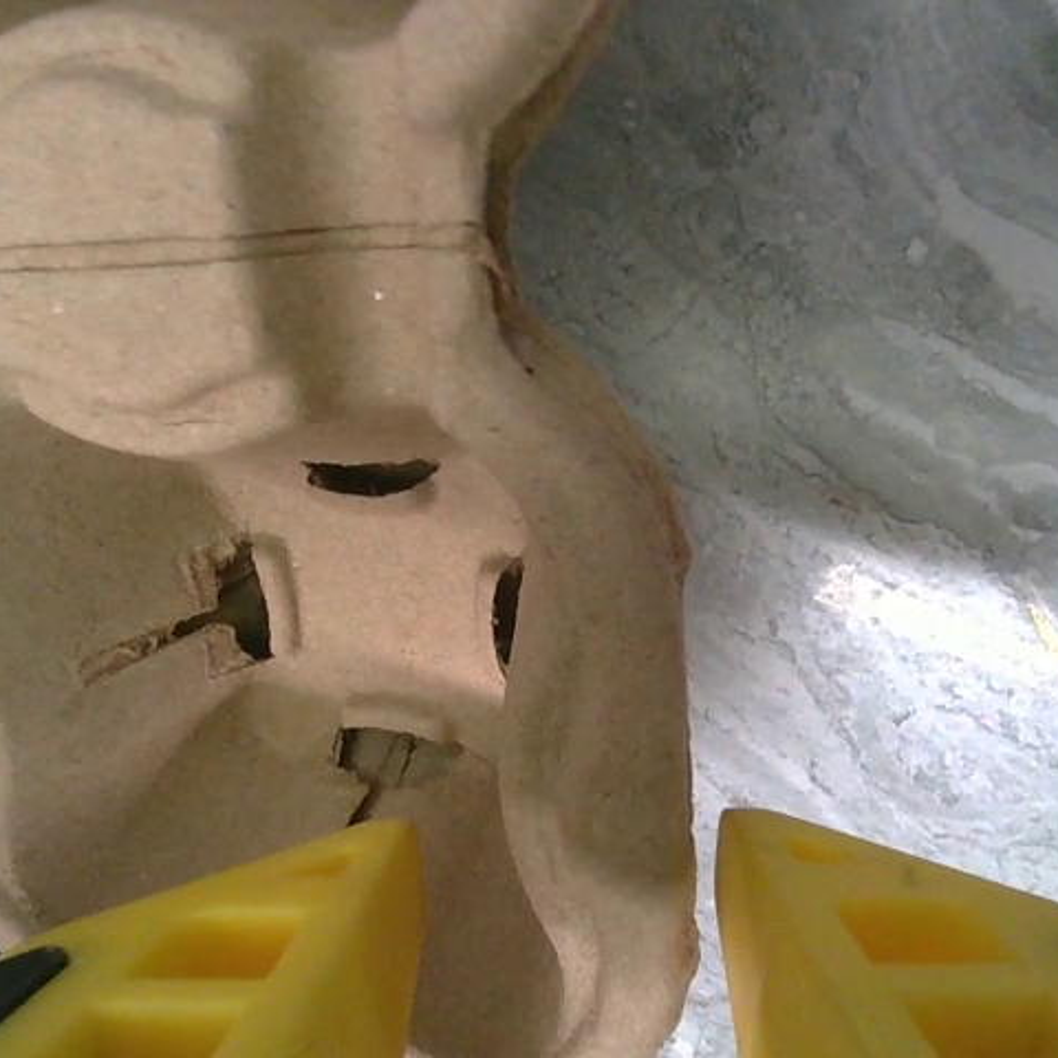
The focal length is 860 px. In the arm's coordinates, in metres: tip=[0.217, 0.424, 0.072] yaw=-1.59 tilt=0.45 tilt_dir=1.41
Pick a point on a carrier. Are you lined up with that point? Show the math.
Carrier: pixel (184, 331)
Going straight down, the gripper lands at: (570, 855)
Error right in the image ≈ -0.035 m
Error up in the image ≈ 0.055 m
Image right, in the arm's axes = (cos(yaw), sin(yaw)) = (cos(-1.59), sin(-1.59)) = (-0.019, -1.000)
Image up, in the arm's axes = (-sin(yaw), cos(yaw)) = (1.000, -0.019)
Move = error right * image right + error up * image up = -0.035 * (-0.019, -1.000) + 0.055 * (1.000, -0.019) = (0.056, 0.034) m
Goal = tip + move = (0.217, 0.424) + (0.056, 0.034) = (0.273, 0.458) m
Length of the move = sqrt(0.056^2 + 0.034^2) = 0.066 m
Lined up (within 0.02 m)? 0.066 >= 0.02, so no
